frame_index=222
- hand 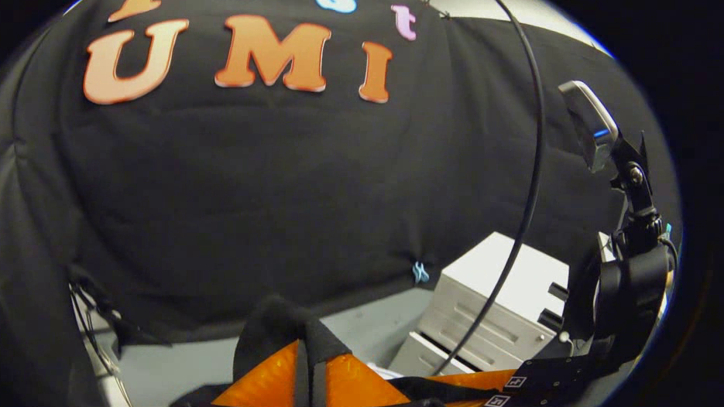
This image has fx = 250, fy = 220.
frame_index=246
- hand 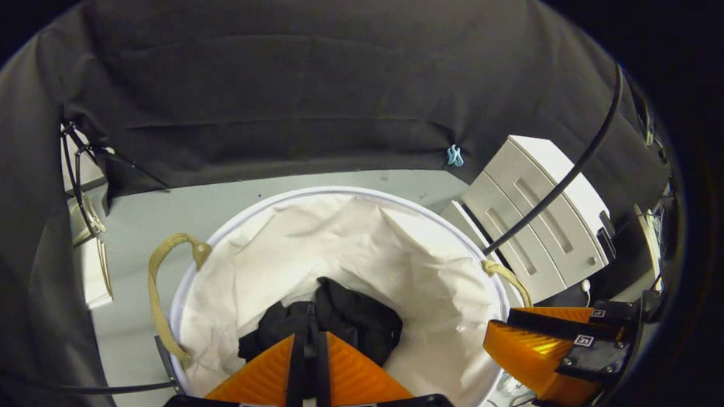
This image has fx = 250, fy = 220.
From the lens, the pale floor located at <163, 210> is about 644 mm away.
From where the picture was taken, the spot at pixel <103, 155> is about 436 mm away.
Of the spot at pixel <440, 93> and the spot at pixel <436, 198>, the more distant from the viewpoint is the spot at pixel <436, 198>.
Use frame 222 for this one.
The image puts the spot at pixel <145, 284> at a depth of 523 mm.
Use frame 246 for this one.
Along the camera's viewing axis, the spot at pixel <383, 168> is 1076 mm out.
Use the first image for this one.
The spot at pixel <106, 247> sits 413 mm from the camera.
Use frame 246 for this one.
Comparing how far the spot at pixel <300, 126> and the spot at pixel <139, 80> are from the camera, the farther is the spot at pixel <300, 126>.
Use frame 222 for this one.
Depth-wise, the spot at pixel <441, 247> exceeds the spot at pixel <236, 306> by 422 mm.
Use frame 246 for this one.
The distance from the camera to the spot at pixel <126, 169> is 546 mm.
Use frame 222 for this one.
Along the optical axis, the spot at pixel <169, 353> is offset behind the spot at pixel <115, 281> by 125 mm.
